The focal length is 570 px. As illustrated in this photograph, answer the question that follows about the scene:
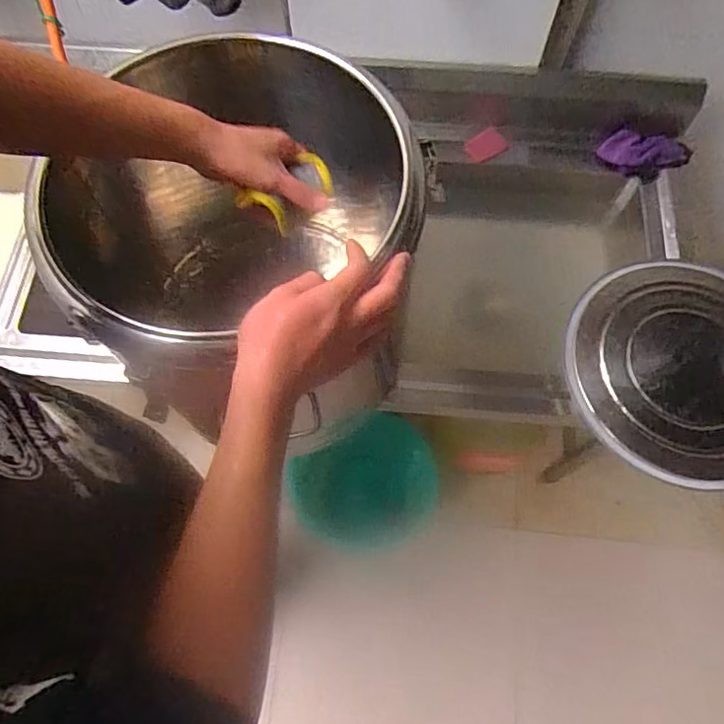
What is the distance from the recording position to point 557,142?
105.6 centimetres

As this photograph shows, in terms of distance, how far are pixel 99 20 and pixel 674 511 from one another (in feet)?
5.449

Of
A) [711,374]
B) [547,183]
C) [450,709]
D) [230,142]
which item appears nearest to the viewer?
[230,142]

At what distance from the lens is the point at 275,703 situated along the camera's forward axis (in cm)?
143.0

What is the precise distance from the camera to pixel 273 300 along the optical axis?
0.461 meters

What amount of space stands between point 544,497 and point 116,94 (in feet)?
4.681

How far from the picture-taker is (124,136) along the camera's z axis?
54.0cm

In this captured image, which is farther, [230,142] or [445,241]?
[445,241]

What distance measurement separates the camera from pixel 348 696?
1454mm

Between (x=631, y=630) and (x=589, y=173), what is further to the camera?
(x=631, y=630)

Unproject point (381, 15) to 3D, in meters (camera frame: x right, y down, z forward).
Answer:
(0.031, -0.552, 0.915)

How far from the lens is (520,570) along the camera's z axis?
1559 millimetres

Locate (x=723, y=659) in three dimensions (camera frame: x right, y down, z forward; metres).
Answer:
(0.897, 0.738, 1.426)

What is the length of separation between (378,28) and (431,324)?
0.504 metres

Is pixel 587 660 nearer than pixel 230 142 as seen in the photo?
No

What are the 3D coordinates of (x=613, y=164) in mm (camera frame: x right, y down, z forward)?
(458, -361, 1049)

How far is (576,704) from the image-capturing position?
1.427 metres

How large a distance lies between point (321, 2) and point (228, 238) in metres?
0.399

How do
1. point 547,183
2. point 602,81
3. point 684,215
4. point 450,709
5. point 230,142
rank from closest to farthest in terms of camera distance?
point 230,142, point 602,81, point 547,183, point 450,709, point 684,215

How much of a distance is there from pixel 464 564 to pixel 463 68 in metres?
1.224

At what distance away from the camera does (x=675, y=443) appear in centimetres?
82.4

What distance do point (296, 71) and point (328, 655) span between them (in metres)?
1.395

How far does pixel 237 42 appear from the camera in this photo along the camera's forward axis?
2.037 ft
